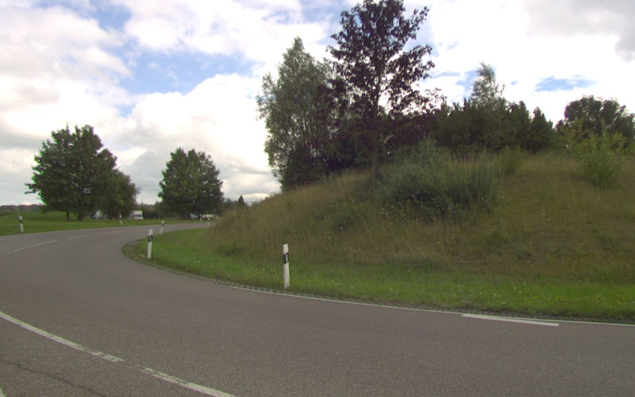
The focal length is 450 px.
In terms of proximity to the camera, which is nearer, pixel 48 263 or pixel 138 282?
pixel 138 282

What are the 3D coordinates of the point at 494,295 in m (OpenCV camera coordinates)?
(4.04, 2.14, 10.10)

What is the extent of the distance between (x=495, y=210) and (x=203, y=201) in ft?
209

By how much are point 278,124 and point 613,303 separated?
22.1 m

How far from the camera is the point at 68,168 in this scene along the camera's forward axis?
51800mm

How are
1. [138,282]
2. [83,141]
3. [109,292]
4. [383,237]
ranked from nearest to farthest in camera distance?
[109,292] < [138,282] < [383,237] < [83,141]

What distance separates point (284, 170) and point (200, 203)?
155 ft

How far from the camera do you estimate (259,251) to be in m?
17.7

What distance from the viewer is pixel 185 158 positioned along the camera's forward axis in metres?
70.9

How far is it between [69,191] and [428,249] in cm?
4722

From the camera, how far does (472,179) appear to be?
15892 mm

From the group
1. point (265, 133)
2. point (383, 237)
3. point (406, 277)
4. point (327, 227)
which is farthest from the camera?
point (265, 133)

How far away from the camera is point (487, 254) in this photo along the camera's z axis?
1293cm

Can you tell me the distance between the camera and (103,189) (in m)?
52.2

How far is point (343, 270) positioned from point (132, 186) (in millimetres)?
61130

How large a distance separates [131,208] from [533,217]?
7257 cm

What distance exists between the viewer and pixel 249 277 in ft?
41.5

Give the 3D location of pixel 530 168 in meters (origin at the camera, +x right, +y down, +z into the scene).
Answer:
(8.83, -1.19, 18.38)

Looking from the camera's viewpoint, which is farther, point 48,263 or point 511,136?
point 511,136

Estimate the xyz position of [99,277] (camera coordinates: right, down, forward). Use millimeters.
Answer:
(-5827, 2058, 12221)

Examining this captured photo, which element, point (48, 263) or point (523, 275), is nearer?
point (523, 275)

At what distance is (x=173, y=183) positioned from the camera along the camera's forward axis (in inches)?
2687

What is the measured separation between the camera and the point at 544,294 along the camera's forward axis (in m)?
10.1
